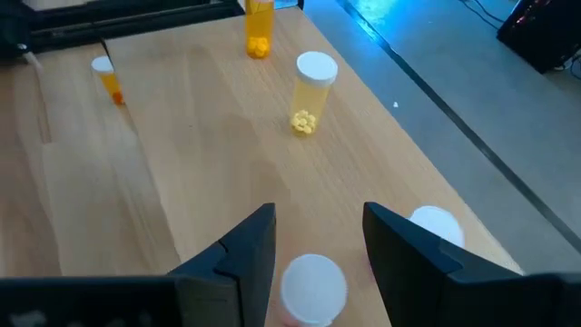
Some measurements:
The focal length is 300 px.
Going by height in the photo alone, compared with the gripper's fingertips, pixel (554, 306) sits lower.
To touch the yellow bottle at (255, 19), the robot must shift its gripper 4.5 centimeters to the left, 8.2 centimeters up and 17.2 centimeters forward.
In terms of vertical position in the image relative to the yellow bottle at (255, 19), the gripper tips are further down.
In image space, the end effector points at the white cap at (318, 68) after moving up.
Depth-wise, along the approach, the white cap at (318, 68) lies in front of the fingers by 9.7 centimeters.
